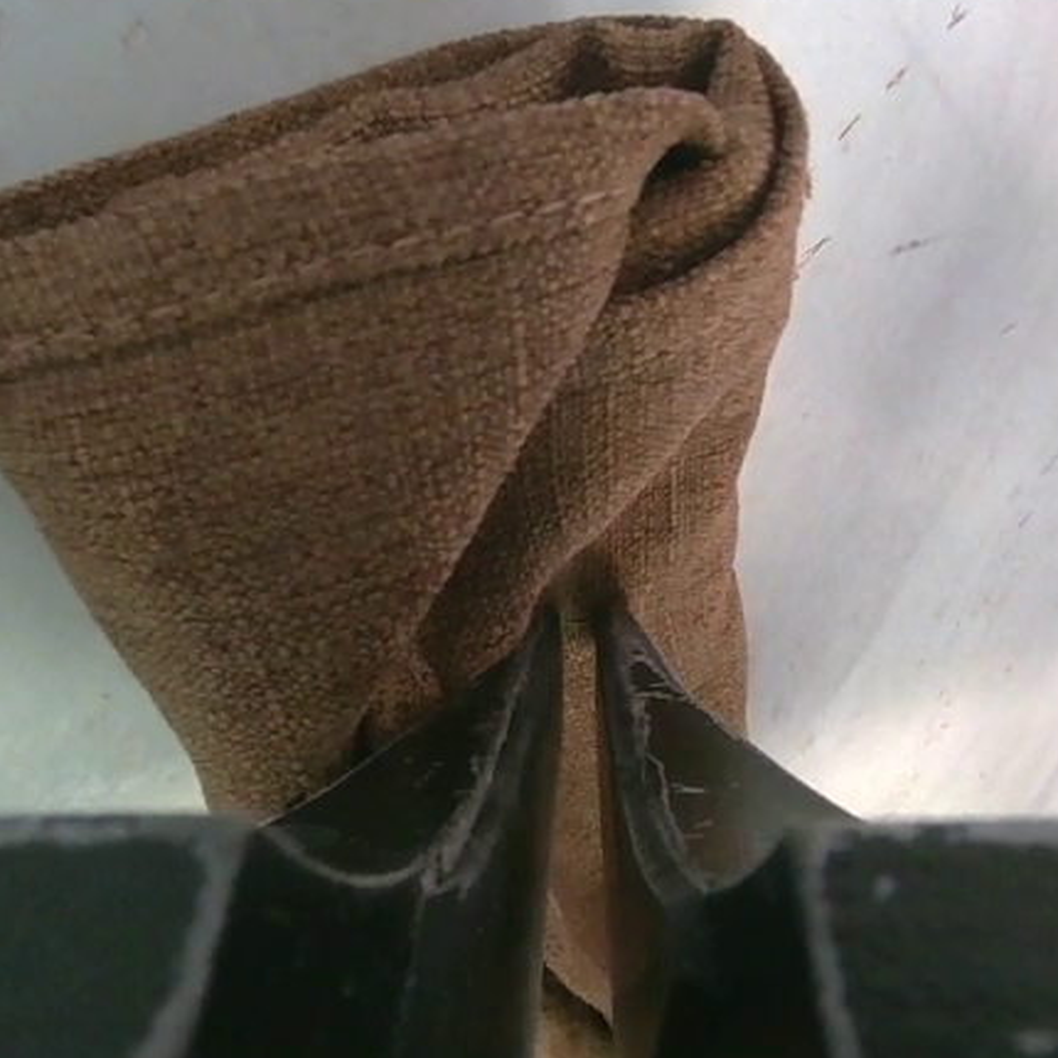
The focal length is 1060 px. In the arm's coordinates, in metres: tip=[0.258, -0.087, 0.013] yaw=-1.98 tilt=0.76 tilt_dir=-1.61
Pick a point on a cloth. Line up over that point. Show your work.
Cloth: pixel (345, 345)
Where the gripper would land: (516, 591)
Offset right in the picture: about -0.035 m
Offset up in the picture: about 0.064 m
Picture right, in the arm's axes = (cos(yaw), sin(yaw)) = (cos(-1.98), sin(-1.98)) = (-0.398, -0.917)
Picture up, in the arm's axes = (-sin(yaw), cos(yaw)) = (0.917, -0.398)
Move = offset right * picture right + offset up * picture up = -0.035 * (-0.398, -0.917) + 0.064 * (0.917, -0.398) = (0.073, 0.007) m
New position = tip + move = (0.258, -0.087) + (0.073, 0.007) = (0.331, -0.080) m
Distance to move = sqrt(0.073^2 + 0.007^2) = 0.073 m
Already lined up (within 0.02 m)? 0.073 >= 0.02, so no
